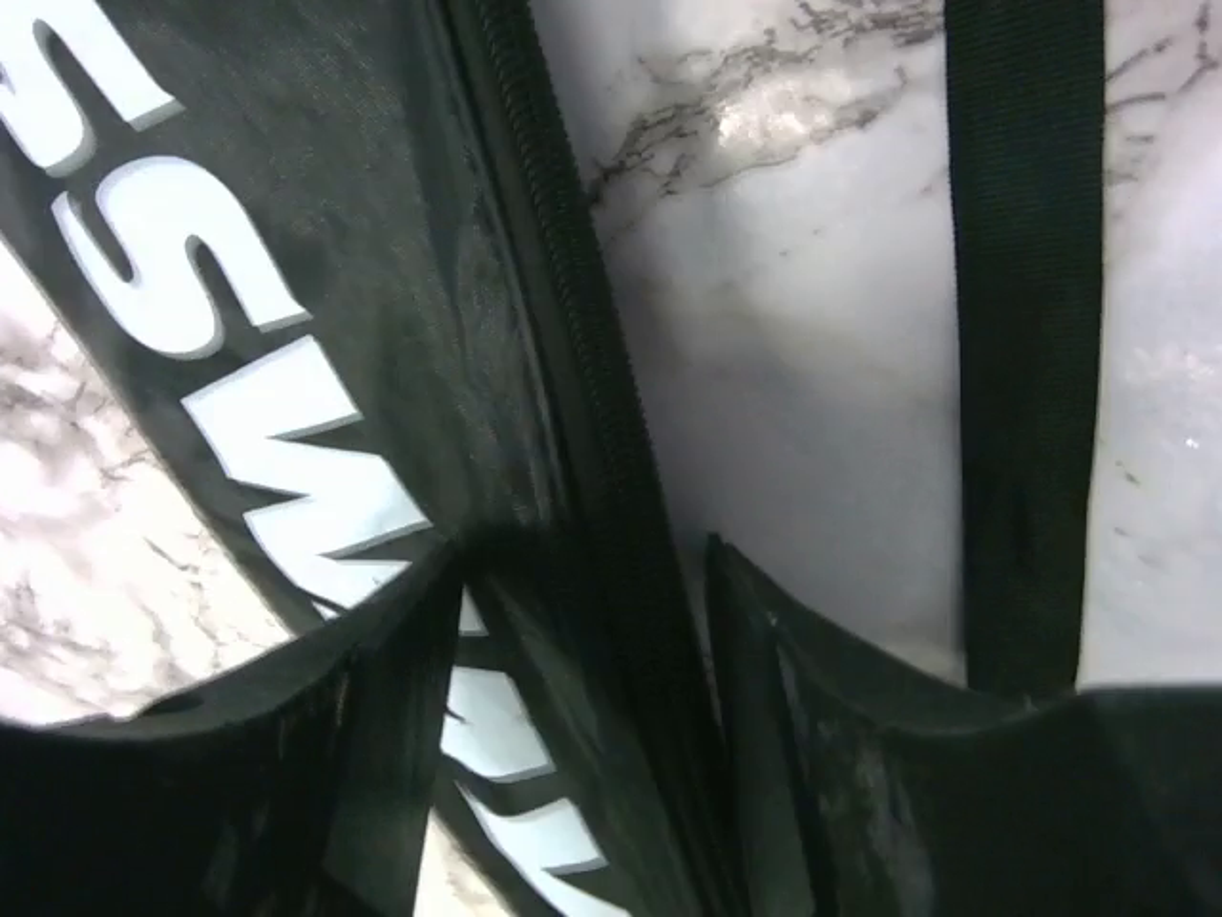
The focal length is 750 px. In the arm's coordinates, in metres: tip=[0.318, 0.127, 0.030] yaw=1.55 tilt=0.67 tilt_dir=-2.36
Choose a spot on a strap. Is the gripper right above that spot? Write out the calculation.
Strap: at (1024, 58)
Going straight down, the gripper lands at: (585, 561)
Gap right in the picture: about 0.060 m
Gap up in the picture: about 0.087 m
Picture right, in the arm's axes = (cos(yaw), sin(yaw)) = (cos(1.55), sin(1.55)) = (0.021, 1.000)
Picture up, in the arm's axes = (-sin(yaw), cos(yaw)) = (-1.000, 0.021)
Move = gap right * picture right + gap up * picture up = 0.060 * (0.021, 1.000) + 0.087 * (-1.000, 0.021) = (-0.086, 0.062) m
New position = tip + move = (0.318, 0.127) + (-0.086, 0.062) = (0.232, 0.189) m
Distance to move = sqrt((-0.086)^2 + 0.062^2) = 0.106 m
Lined up (within 0.02 m)? 0.106 >= 0.02, so no
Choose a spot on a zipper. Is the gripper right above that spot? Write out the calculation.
Zipper: at (600, 438)
Going straight down, the gripper lands at: (585, 561)
Gap right in the picture: about 0.010 m
Gap up in the picture: about 0.033 m
Picture right, in the arm's axes = (cos(yaw), sin(yaw)) = (cos(1.55), sin(1.55)) = (0.021, 1.000)
Picture up, in the arm's axes = (-sin(yaw), cos(yaw)) = (-1.000, 0.021)
Move = gap right * picture right + gap up * picture up = 0.010 * (0.021, 1.000) + 0.033 * (-1.000, 0.021) = (-0.033, 0.011) m
New position = tip + move = (0.318, 0.127) + (-0.033, 0.011) = (0.285, 0.138) m
Distance to move = sqrt((-0.033)^2 + 0.011^2) = 0.035 m
Lined up (within 0.02 m)? 0.035 >= 0.02, so no
